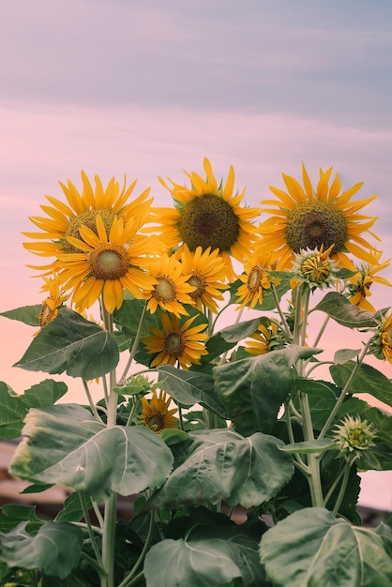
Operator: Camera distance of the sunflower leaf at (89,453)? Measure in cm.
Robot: approximately 156 centimetres
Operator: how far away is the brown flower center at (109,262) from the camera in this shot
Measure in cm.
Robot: approximately 171 centimetres
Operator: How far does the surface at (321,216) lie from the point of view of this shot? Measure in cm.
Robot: approximately 185 centimetres
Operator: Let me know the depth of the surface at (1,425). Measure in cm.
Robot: approximately 184 centimetres
